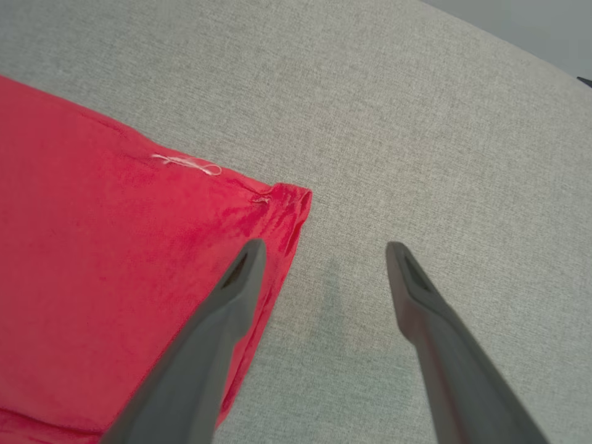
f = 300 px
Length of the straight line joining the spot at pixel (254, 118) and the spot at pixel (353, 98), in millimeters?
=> 71 mm
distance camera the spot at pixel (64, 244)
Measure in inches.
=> 6.9 in
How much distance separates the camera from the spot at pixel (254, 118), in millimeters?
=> 199 mm
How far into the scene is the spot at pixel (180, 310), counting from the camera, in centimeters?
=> 17.8 cm
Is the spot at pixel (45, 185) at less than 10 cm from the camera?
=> no
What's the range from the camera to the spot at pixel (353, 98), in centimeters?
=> 21.1 cm
